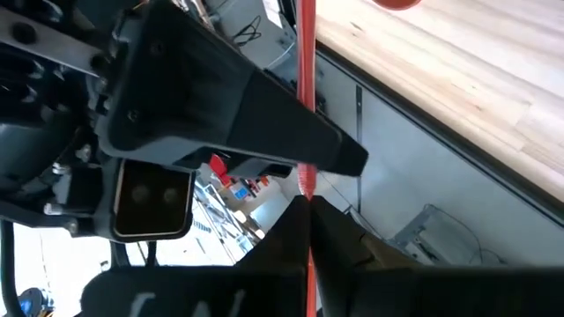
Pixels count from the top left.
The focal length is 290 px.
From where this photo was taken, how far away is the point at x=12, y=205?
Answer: 153mm or so.
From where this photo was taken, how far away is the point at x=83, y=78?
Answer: 113mm or so.
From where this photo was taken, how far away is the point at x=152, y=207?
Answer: 154mm or so.
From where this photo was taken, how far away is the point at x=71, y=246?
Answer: 2874mm or so.
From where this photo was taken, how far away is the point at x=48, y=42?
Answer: 89mm or so.
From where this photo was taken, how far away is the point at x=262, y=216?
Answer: 4177mm or so.
